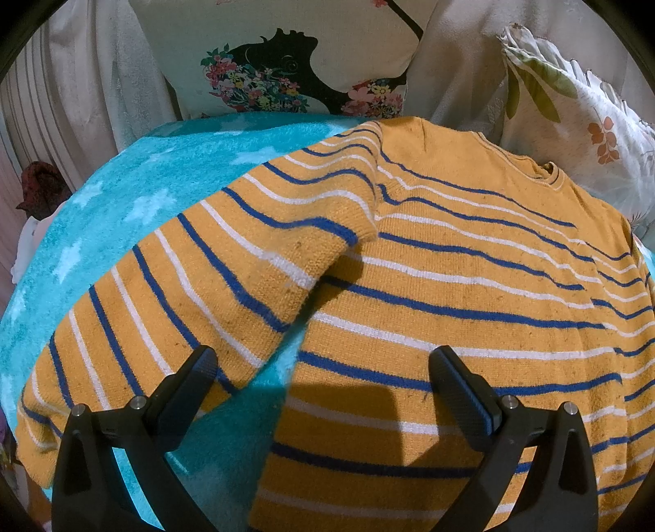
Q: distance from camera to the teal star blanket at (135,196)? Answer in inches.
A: approx. 7.2 inches
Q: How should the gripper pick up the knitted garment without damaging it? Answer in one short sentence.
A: Pinch a fold of the fabric gently and lift slowly so the knit doesn't snag or stretch.
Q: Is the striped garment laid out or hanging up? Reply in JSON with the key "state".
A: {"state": "laid out"}
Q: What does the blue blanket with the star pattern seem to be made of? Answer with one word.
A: Fleece
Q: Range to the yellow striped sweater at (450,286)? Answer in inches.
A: approx. 4.9 inches
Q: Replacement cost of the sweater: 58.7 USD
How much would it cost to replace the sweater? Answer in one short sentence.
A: Replacing the sweater would cost 58.7 USD.
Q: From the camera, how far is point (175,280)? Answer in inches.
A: approx. 4.9 inches
